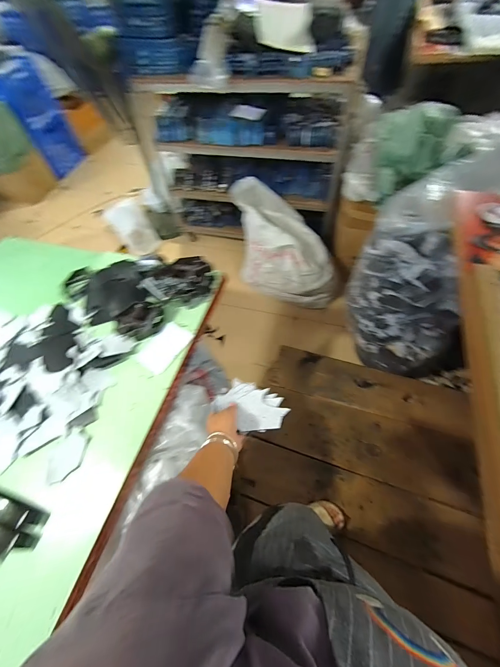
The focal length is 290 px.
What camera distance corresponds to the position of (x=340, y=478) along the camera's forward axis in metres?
1.21

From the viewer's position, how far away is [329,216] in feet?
5.50

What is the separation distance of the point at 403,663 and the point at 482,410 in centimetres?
40.5

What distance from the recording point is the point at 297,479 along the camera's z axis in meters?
1.23

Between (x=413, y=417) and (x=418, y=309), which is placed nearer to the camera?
(x=418, y=309)

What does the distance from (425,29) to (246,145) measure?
2.996ft

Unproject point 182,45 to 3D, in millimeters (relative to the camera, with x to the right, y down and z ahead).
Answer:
(-317, -1345, 1348)

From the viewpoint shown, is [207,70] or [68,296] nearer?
[68,296]

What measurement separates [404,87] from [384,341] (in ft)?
5.55

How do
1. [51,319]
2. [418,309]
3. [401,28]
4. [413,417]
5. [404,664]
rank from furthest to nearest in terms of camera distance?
[401,28], [413,417], [418,309], [51,319], [404,664]

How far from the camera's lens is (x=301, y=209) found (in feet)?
5.58

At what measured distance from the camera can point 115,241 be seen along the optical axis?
2.52 meters

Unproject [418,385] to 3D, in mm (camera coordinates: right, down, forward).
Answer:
(797, 244, 1362)

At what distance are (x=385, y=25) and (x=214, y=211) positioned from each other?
1.37 m

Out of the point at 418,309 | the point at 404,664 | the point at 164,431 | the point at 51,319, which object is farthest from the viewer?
the point at 418,309

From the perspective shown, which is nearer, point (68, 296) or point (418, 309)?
point (68, 296)

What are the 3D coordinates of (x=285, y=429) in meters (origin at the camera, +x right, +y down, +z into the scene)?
(0.170, 0.454, 1.366)

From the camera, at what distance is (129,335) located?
0.93 m

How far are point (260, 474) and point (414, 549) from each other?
628mm

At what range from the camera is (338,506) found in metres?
1.15

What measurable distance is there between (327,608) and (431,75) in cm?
281.4

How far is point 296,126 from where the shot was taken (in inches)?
55.62

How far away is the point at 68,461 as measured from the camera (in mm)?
738
